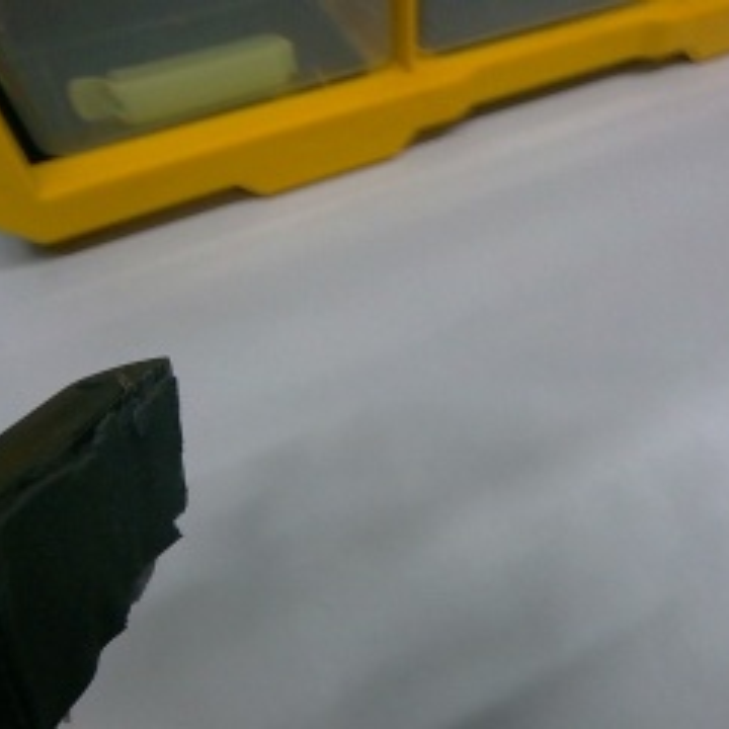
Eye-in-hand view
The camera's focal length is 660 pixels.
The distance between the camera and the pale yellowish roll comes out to 7 inches.
